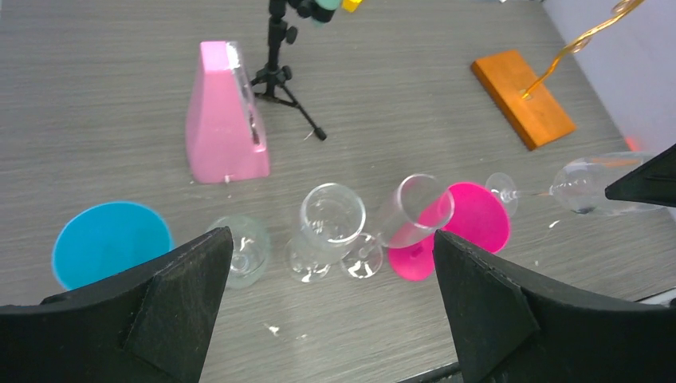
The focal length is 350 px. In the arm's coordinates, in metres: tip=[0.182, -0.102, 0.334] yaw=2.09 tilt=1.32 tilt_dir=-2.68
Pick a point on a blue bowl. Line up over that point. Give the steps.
Blue bowl: at (115, 237)
Going straight down, the gripper lands at: (278, 313)
Gap right in the picture ≈ -0.167 m
Gap up in the picture ≈ 0.054 m
Picture right, in the arm's axes = (cos(yaw), sin(yaw)) = (cos(2.09), sin(2.09)) = (-0.496, 0.868)
Picture up, in the arm's axes = (-sin(yaw), cos(yaw)) = (-0.868, -0.496)
Move = gap right × picture right + gap up × picture up = -0.167 × (-0.496, 0.868) + 0.054 × (-0.868, -0.496) = (0.036, -0.172) m
Target = tip + move = (0.182, -0.102) + (0.036, -0.172) = (0.218, -0.274) m
Distance to move = √(0.036² + (-0.172)²) = 0.176 m
Already lined up (within 0.02 m)? 0.176 ≥ 0.02, so no
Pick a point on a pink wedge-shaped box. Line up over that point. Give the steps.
Pink wedge-shaped box: at (226, 145)
Going straight down, the gripper lands at: (278, 313)
Gap right in the picture ≈ -0.082 m
Gap up in the picture ≈ 0.184 m
Picture right, in the arm's axes = (cos(yaw), sin(yaw)) = (cos(2.09), sin(2.09)) = (-0.496, 0.868)
Picture up, in the arm's axes = (-sin(yaw), cos(yaw)) = (-0.868, -0.496)
Move = gap right × picture right + gap up × picture up = -0.082 × (-0.496, 0.868) + 0.184 × (-0.868, -0.496) = (-0.119, -0.162) m
Target = tip + move = (0.182, -0.102) + (-0.119, -0.162) = (0.063, -0.264) m
Distance to move = √((-0.119)² + (-0.162)²) = 0.201 m
Already lined up (within 0.02 m)? 0.201 ≥ 0.02, so no
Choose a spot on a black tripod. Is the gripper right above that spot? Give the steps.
Black tripod: at (273, 75)
Going straight down, the gripper lands at: (278, 313)
Gap right in the picture ≈ -0.033 m
Gap up in the picture ≈ 0.316 m
Picture right, in the arm's axes = (cos(yaw), sin(yaw)) = (cos(2.09), sin(2.09)) = (-0.496, 0.868)
Picture up, in the arm's axes = (-sin(yaw), cos(yaw)) = (-0.868, -0.496)
Move = gap right × picture right + gap up × picture up = -0.033 × (-0.496, 0.868) + 0.316 × (-0.868, -0.496) = (-0.258, -0.185) m
Target = tip + move = (0.182, -0.102) + (-0.258, -0.185) = (-0.076, -0.287) m
Distance to move = √((-0.258)² + (-0.185)²) = 0.317 m
Lined up (within 0.02 m)? 0.317 ≥ 0.02, so no
